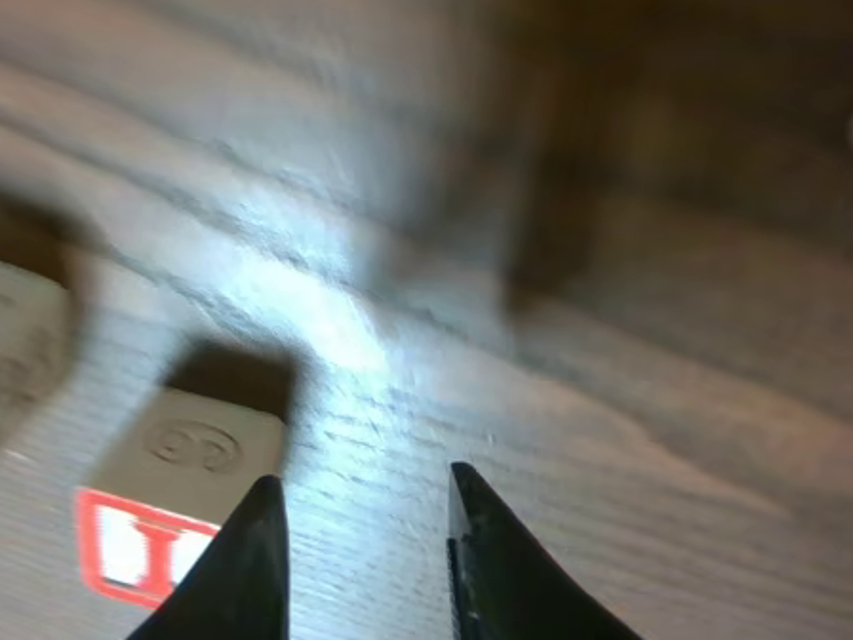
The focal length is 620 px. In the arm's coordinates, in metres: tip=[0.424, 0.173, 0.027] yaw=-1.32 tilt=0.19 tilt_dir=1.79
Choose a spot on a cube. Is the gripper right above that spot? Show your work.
Cube: at (178, 471)
Going straight down, the gripper lands at: (381, 394)
Error right in the picture ≈ -0.035 m
Error up in the picture ≈ -0.009 m
Picture right, in the arm's axes = (cos(yaw), sin(yaw)) = (cos(-1.32), sin(-1.32)) = (0.248, -0.969)
Picture up, in the arm's axes = (-sin(yaw), cos(yaw)) = (0.969, 0.248)
Move = error right × picture right + error up × picture up = -0.035 × (0.248, -0.969) + (-0.009) × (0.969, 0.248) = (-0.017, 0.032) m
Target = tip + move = (0.424, 0.173) + (-0.017, 0.032) = (0.407, 0.205) m
Length of the move = √((-0.017)² + 0.032²) = 0.036 m
Lined up (within 0.02 m)? 0.036 ≥ 0.02, so no
